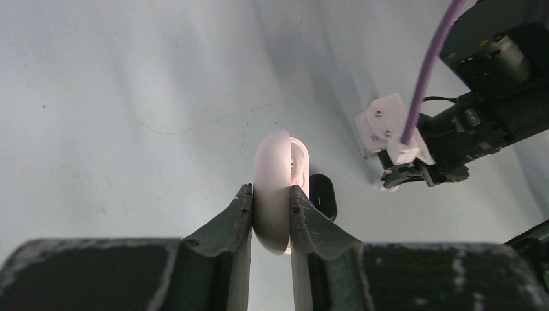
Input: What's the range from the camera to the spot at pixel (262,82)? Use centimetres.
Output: 37.7 cm
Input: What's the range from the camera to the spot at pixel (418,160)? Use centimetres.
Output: 26.5 cm
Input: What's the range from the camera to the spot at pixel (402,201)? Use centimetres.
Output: 41.0 cm
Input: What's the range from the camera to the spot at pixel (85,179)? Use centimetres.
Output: 30.1 cm
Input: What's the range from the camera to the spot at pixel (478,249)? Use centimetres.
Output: 3.4 cm
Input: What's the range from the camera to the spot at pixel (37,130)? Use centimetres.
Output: 29.6 cm
